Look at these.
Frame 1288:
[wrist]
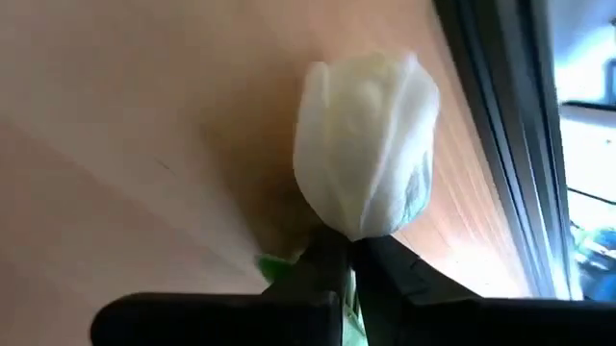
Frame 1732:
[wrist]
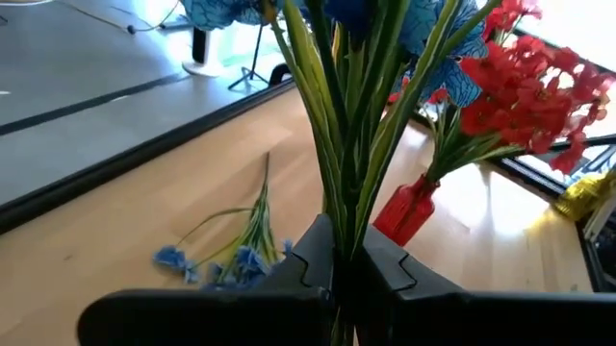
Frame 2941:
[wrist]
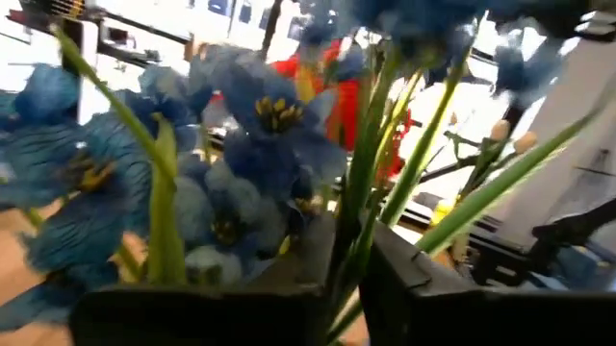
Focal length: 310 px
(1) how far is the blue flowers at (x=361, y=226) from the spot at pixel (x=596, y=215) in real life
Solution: around 92.8 cm
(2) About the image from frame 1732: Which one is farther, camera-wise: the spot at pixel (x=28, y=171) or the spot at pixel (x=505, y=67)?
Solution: the spot at pixel (x=28, y=171)
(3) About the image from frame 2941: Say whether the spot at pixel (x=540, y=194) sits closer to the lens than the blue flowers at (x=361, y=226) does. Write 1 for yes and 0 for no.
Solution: 0
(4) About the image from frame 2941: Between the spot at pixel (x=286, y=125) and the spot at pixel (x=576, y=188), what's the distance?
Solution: around 366.1 cm
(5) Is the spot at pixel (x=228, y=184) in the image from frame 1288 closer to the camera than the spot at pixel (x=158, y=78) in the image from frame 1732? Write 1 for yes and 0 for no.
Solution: 1
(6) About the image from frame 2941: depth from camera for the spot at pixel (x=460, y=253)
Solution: around 77.3 cm
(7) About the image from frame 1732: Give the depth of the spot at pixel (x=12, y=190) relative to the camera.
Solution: around 119.6 cm
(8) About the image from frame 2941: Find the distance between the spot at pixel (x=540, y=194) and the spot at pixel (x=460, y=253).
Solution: around 283.3 cm
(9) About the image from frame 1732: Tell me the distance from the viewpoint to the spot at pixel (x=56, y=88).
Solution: around 169.1 cm
